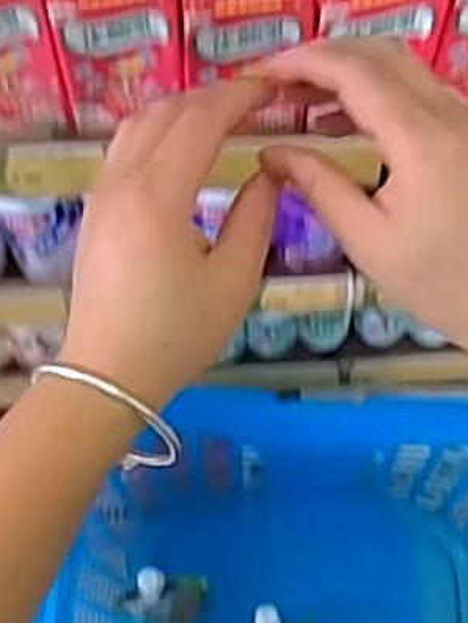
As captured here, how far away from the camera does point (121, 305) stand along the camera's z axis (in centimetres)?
36.9

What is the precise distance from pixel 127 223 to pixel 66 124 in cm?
21.7

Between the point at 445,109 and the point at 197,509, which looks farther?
the point at 197,509

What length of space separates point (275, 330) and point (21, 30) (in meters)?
0.470

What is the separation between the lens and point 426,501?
0.916 meters

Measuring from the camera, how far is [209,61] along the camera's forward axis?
0.512 metres

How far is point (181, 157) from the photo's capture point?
1.214 ft

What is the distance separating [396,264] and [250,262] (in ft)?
0.187

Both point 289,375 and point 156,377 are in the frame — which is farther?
point 289,375

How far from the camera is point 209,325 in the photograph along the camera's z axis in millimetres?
373

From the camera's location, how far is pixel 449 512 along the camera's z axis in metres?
0.913

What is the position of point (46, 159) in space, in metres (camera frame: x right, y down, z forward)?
(-0.112, -0.090, 0.583)

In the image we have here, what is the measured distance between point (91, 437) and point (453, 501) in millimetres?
611

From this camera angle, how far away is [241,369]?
0.933 m

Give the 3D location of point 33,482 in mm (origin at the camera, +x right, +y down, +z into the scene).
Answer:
(-72, 62, 348)

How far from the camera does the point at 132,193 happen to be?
370 mm

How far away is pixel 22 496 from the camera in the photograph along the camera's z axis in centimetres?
34.5

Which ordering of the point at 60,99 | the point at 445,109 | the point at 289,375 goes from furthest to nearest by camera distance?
1. the point at 289,375
2. the point at 60,99
3. the point at 445,109

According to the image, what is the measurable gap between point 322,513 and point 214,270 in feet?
2.113

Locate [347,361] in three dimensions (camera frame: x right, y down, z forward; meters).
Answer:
(0.113, 0.050, 0.946)

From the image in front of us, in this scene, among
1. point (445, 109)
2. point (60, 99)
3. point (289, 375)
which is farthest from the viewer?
point (289, 375)

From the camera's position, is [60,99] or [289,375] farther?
[289,375]

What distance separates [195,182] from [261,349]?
1.827ft
